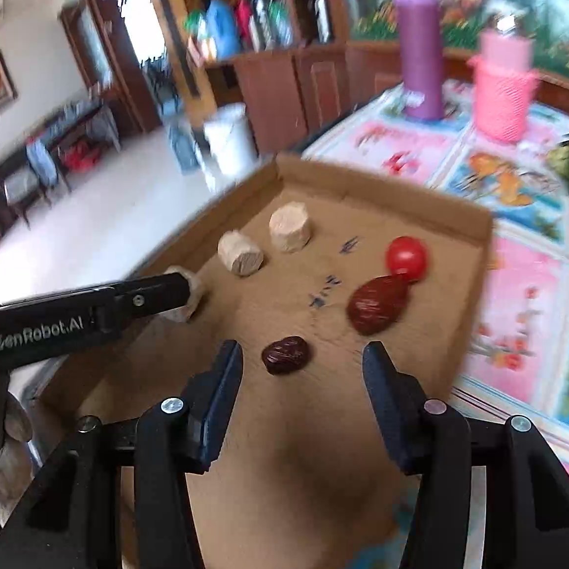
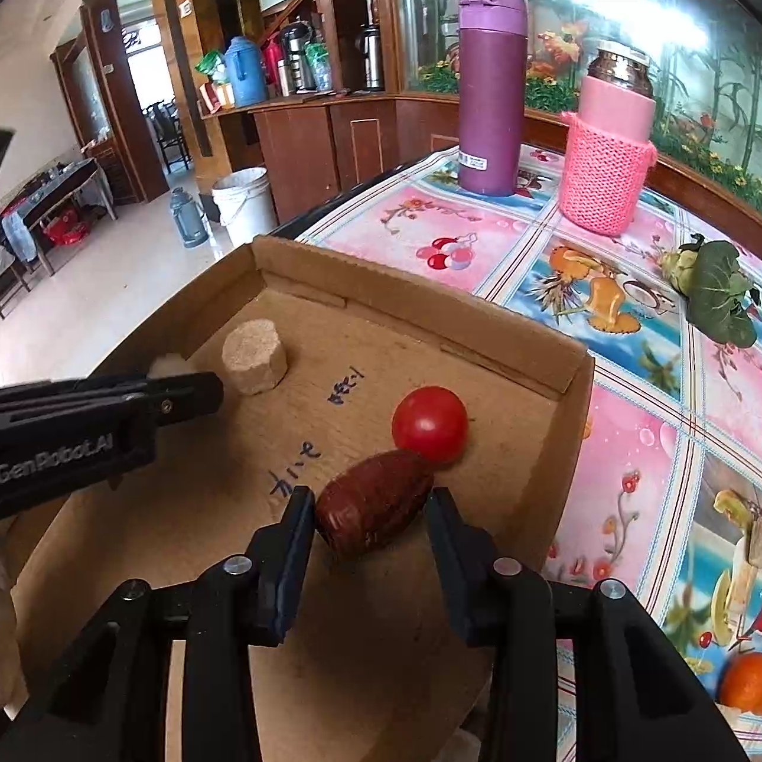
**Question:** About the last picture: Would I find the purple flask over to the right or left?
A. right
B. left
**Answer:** A

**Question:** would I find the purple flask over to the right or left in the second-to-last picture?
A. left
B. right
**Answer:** B

